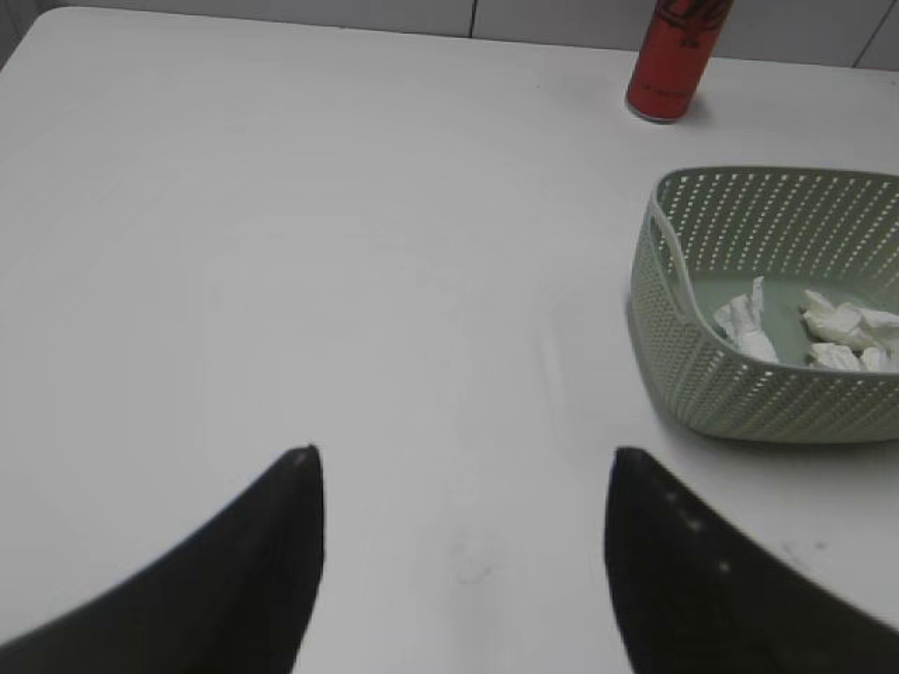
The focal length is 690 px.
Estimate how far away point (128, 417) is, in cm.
37.5
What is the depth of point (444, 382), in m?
0.404
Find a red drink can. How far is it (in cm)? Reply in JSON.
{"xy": [681, 35], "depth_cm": 52.3}
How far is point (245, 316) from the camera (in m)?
0.423
